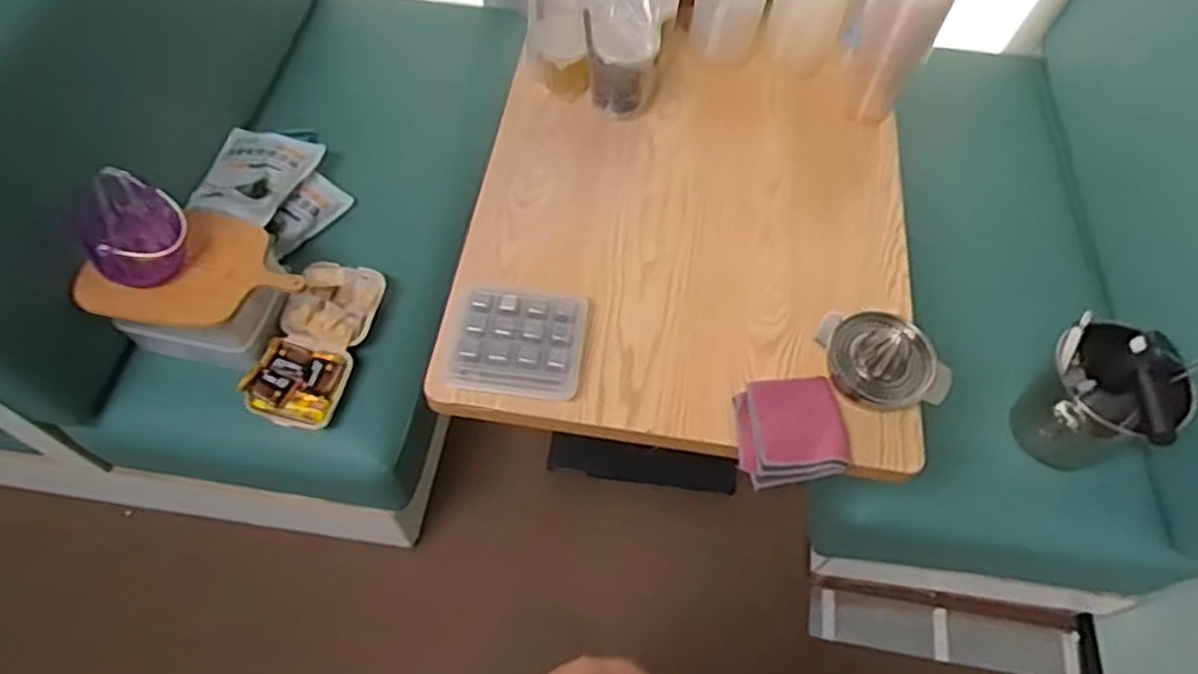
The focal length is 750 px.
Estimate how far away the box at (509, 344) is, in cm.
96.2
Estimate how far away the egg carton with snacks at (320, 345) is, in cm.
132.3
